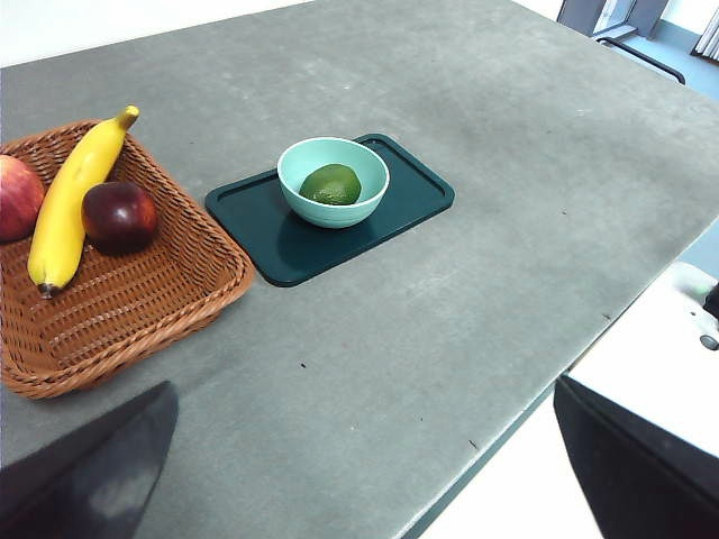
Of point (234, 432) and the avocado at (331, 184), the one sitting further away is the avocado at (331, 184).
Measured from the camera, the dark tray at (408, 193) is 624mm away.
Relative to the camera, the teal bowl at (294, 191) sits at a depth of 566mm.
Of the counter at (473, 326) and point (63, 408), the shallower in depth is point (63, 408).
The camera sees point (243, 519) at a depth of 363mm.
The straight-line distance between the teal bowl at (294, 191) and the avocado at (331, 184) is 43mm.
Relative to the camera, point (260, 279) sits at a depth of 511mm.
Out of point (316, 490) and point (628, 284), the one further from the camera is point (628, 284).
